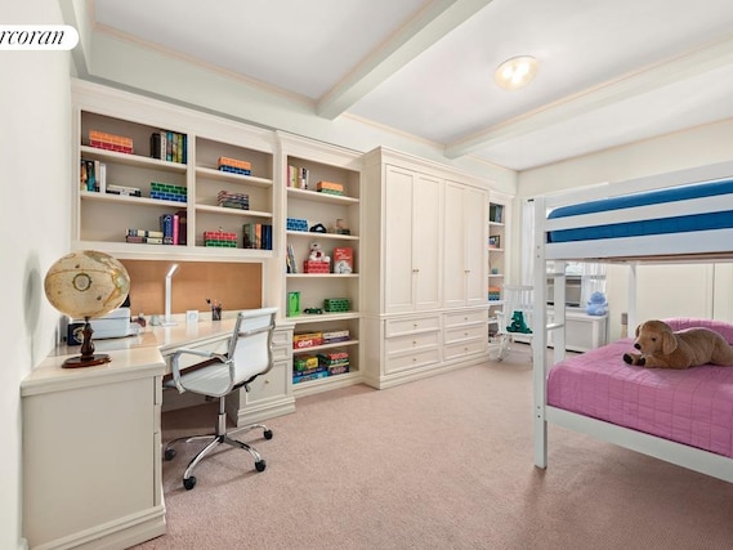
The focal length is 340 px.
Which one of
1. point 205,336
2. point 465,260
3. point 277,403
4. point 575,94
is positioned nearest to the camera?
point 205,336

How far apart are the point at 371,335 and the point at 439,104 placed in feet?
7.83

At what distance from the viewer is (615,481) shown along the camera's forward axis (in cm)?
188

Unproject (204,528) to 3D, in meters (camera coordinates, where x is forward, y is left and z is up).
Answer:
(1.45, 0.71, -1.11)

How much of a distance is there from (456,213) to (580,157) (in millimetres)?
2299

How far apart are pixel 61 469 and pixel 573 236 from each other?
259 cm

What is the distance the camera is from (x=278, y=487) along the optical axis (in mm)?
1735

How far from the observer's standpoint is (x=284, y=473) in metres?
1.86

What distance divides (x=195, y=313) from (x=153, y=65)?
6.23ft

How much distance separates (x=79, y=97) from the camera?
6.83 feet

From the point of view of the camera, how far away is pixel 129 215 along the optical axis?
7.95ft

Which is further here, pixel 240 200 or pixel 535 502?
pixel 240 200

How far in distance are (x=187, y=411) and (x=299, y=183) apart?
85.2 inches

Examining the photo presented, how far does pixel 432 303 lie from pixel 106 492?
10.0ft

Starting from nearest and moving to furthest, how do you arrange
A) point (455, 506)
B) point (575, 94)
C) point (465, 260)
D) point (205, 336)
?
1. point (455, 506)
2. point (205, 336)
3. point (575, 94)
4. point (465, 260)

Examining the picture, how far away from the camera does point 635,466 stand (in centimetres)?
202

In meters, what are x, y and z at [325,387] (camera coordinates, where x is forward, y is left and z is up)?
(3.19, 0.40, -1.06)

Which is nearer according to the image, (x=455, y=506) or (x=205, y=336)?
(x=455, y=506)

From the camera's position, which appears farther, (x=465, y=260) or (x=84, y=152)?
(x=465, y=260)

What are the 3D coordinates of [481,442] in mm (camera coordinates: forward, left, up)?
(2271, -748, -1105)

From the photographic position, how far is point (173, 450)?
2.03 metres

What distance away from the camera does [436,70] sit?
9.28 feet

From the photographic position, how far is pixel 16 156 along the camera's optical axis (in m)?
1.10
